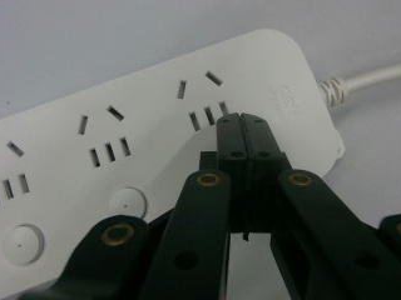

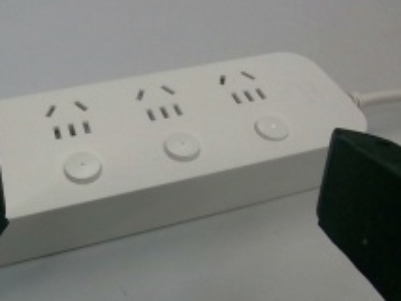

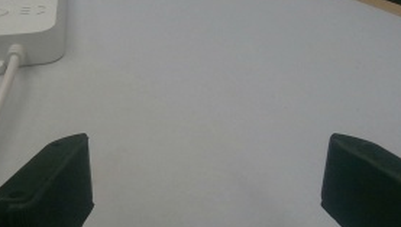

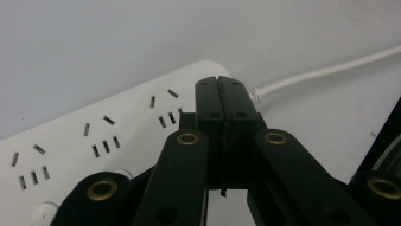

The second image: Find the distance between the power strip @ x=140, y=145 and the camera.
17.3 cm
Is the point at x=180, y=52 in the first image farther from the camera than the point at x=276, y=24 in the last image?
no
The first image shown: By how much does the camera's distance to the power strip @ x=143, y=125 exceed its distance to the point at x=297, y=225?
5.0 cm
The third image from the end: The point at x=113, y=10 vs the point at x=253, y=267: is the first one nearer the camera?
no
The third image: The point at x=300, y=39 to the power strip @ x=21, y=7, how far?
28.1 cm
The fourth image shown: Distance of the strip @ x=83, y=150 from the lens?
15.1 cm
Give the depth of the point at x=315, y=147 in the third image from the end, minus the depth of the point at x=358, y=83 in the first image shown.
6.7 cm
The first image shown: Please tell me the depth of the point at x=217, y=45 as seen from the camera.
11.4 cm
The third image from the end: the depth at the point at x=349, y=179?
9.9 cm
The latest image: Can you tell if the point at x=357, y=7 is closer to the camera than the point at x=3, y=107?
no
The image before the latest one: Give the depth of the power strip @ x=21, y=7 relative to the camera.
28.6 cm
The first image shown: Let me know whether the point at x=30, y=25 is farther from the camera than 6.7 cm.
yes
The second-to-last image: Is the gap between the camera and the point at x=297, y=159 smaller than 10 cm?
no
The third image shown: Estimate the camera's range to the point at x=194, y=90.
26.2 cm
